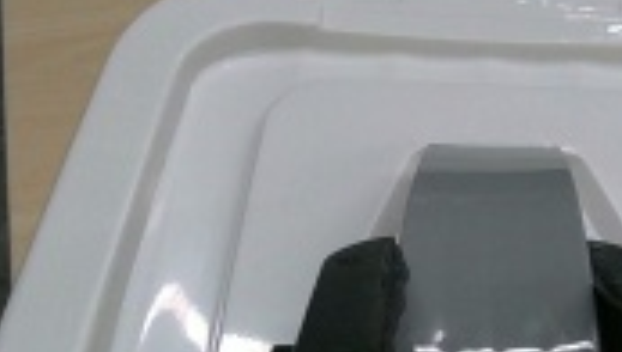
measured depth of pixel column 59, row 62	15.1 inches
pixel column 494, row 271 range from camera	4.0 inches
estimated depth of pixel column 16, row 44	15.4 inches
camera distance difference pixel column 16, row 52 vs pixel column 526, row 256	11.3 inches
